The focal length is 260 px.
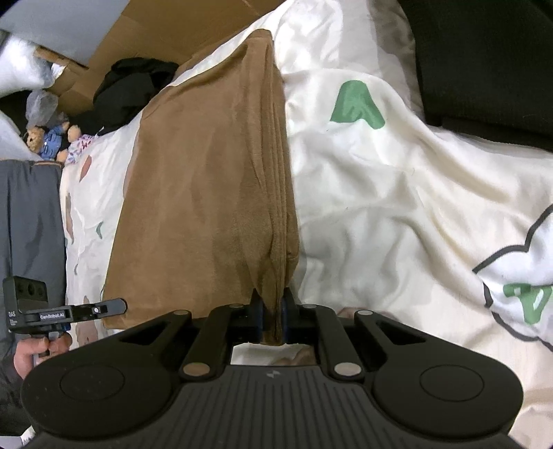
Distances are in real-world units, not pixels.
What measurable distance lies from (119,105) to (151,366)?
642 mm

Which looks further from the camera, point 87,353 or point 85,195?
point 85,195

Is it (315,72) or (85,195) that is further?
(85,195)

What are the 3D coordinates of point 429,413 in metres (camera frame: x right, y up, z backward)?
(0.031, -0.037, -0.035)

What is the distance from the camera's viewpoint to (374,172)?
156 millimetres

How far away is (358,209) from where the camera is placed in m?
0.159

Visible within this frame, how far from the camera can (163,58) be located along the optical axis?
0.479 m

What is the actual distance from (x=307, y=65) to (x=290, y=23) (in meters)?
0.091

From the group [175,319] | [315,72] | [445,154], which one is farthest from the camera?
[315,72]

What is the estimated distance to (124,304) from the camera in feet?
0.749

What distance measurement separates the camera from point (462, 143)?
12.0 cm

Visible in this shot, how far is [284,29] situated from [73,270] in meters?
0.816

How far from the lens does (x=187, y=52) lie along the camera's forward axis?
45.6cm

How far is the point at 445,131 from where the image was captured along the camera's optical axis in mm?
128

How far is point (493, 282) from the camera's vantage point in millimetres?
102

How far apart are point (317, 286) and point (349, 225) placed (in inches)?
1.87

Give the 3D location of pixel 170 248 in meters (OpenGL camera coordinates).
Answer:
(-0.088, -0.012, -0.199)

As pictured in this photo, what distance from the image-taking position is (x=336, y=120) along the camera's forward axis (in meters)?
0.190

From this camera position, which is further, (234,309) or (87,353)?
(234,309)

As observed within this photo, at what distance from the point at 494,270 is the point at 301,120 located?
190 mm

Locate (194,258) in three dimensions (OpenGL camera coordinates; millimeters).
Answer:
(-61, -19, -184)

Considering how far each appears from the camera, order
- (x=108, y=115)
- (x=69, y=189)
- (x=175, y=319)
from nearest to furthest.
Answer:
(x=175, y=319) → (x=108, y=115) → (x=69, y=189)

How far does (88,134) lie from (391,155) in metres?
0.985
